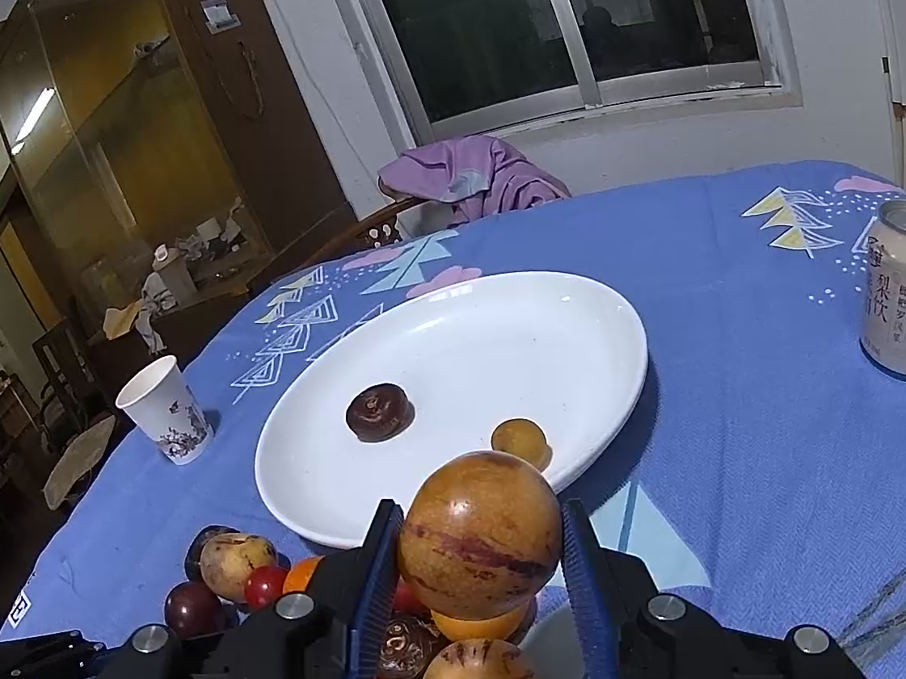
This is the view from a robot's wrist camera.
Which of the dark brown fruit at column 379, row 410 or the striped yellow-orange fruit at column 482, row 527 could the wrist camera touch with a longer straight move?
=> The dark brown fruit
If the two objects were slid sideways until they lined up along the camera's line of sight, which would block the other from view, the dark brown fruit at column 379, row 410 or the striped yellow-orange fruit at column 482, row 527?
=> The striped yellow-orange fruit
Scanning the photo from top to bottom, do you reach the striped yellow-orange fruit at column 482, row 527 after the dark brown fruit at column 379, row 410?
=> Yes
